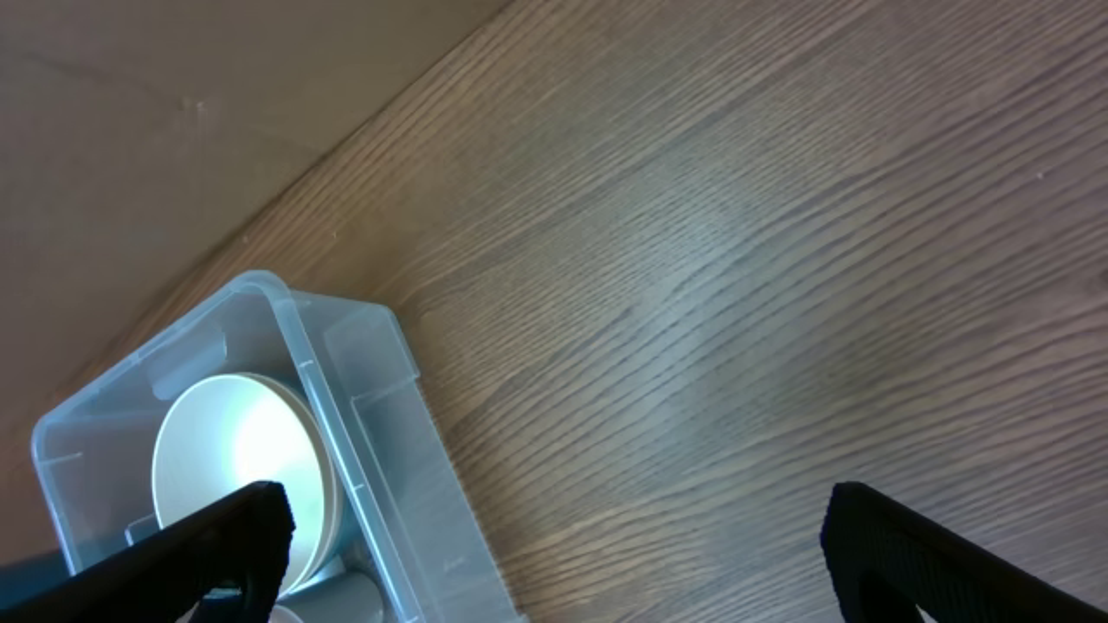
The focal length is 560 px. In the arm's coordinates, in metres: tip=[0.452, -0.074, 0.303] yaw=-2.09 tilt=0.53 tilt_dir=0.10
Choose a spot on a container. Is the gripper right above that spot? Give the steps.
Container: at (314, 340)
Where the gripper would land: (697, 358)
Error right in the picture ≈ -0.220 m
Error up in the picture ≈ 0.014 m
Picture right, in the arm's axes = (cos(yaw), sin(yaw)) = (cos(-2.09), sin(-2.09)) = (-0.496, -0.868)
Picture up, in the arm's axes = (-sin(yaw), cos(yaw)) = (0.868, -0.496)
Move = error right × picture right + error up × picture up = -0.220 × (-0.496, -0.868) + 0.014 × (0.868, -0.496) = (0.121, 0.184) m
New position = tip + move = (0.452, -0.074) + (0.121, 0.184) = (0.573, 0.110) m
Length of the move = √(0.121² + 0.184²) = 0.220 m
Lined up (within 0.02 m)? 0.220 ≥ 0.02, so no
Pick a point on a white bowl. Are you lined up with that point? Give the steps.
White bowl: at (239, 438)
Where the gripper would land: (697, 358)
Error right in the picture ≈ -0.343 m
Error up in the picture ≈ -0.069 m
Picture right, in the arm's axes = (cos(yaw), sin(yaw)) = (cos(-2.09), sin(-2.09)) = (-0.496, -0.868)
Picture up, in the arm's axes = (-sin(yaw), cos(yaw)) = (0.868, -0.496)
Move = error right × picture right + error up × picture up = -0.343 × (-0.496, -0.868) + (-0.069) × (0.868, -0.496) = (0.110, 0.332) m
New position = tip + move = (0.452, -0.074) + (0.110, 0.332) = (0.562, 0.258) m
Length of the move = √(0.110² + 0.332²) = 0.350 m
Lined up (within 0.02 m)? 0.350 ≥ 0.02, so no
